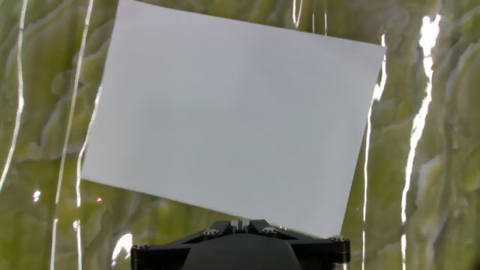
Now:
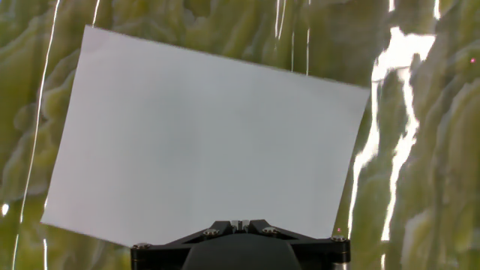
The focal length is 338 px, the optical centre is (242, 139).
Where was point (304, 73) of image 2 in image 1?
[322, 34]
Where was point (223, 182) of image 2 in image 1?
[250, 137]
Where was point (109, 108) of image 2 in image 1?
[142, 72]
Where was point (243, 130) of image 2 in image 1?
[268, 89]
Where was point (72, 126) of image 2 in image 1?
[108, 89]
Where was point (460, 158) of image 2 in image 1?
[467, 110]
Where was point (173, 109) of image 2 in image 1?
[203, 71]
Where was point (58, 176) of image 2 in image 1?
[96, 136]
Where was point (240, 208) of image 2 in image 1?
[266, 161]
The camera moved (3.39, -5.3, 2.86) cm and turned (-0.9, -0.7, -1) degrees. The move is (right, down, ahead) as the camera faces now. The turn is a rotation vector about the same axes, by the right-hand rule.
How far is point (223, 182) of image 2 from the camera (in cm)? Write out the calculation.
Same point in image 1: (250, 137)
Lens distortion: small
Corrected for the turn = (250, 137) rotated by (0.9, 0.7, 1) degrees = (254, 132)
Parallax in y = 132 − 182 = -50 px
Pixels from centre = 132 − 139 = -7 px
Depth = (focal length × move down − pixels from centre × move ahead) ÷ parallax = (338 × (-5.3) − (-7) × 2.86) ÷ (-50) = (-1791.4 − (-20.02)) ÷ (-50) = -1771.38 ÷ (-50) = 35.4 cm
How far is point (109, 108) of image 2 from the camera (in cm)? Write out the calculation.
Same point in image 1: (142, 72)
Lens distortion: small
Corrected for the turn = (142, 72) rotated by (0.9, 0.7, 1) degrees = (147, 65)
Parallax in y = 65 − 108 = -43 px
Pixels from centre = 65 − 139 = -74 px
Depth = (focal length × move down − pixels from centre × move ahead) ÷ parallax = (338 × (-5.3) − (-74) × 2.86) ÷ (-43) = (-1791.4 − (-211.64)) ÷ (-43) = -1579.76 ÷ (-43) = 36.7 cm
